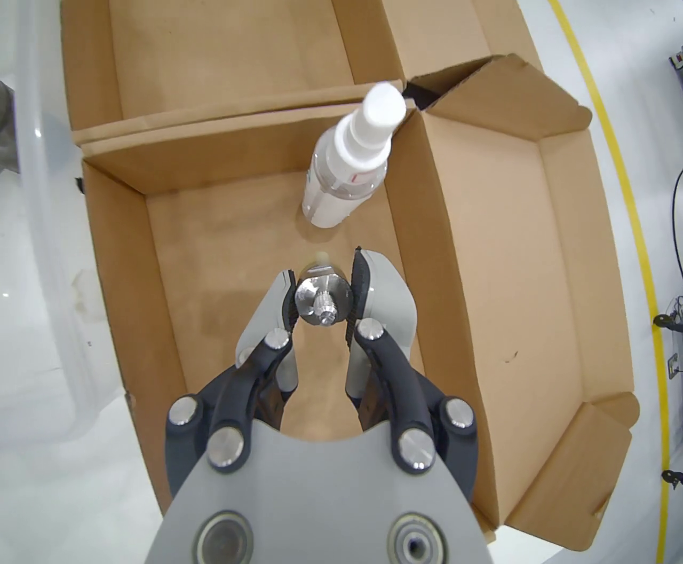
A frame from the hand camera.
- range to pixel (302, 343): 22.0 cm
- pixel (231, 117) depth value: 15.3 cm
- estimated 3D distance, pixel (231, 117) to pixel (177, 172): 6.2 cm
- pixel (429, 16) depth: 20.3 cm
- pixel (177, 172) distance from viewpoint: 18.2 cm
